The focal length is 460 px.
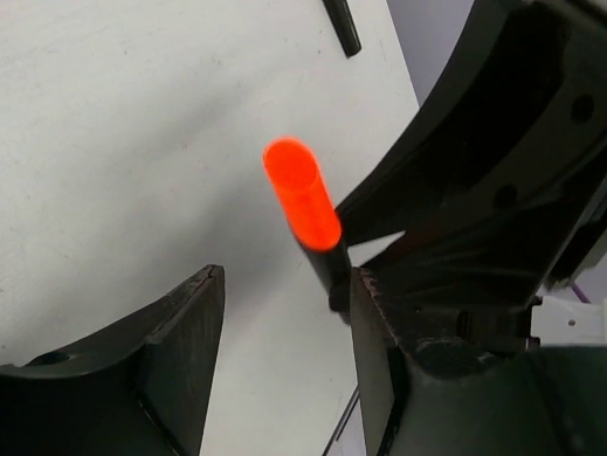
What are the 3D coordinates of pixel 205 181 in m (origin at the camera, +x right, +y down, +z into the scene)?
(-0.069, -0.033, 0.324)

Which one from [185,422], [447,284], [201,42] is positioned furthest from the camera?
[201,42]

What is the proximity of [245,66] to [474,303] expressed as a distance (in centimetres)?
26.6

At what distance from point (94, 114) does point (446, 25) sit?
51.2 cm

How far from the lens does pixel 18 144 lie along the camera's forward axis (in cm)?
22.8

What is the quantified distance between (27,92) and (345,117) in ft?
1.029

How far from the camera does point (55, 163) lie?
0.795 ft

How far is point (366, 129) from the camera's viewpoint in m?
0.515

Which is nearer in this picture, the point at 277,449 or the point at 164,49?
the point at 164,49

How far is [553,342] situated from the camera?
0.440 m

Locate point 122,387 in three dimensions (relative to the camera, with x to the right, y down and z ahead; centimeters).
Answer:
(-2.7, 2.4, 6.7)

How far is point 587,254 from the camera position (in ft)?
0.550

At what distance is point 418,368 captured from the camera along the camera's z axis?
6.7cm

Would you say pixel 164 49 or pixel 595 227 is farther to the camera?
pixel 164 49

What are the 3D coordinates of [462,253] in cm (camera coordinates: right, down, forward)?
(5.9, 0.9, 17.0)

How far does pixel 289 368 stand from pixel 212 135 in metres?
0.201

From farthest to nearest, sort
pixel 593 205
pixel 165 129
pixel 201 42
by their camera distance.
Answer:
1. pixel 201 42
2. pixel 165 129
3. pixel 593 205

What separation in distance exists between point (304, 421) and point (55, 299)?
0.245 m

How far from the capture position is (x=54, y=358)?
0.075 metres

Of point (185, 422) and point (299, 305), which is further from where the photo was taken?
point (299, 305)

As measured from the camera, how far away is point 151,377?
80mm

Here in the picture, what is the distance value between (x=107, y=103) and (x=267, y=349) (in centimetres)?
21.5

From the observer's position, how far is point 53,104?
24.3 centimetres
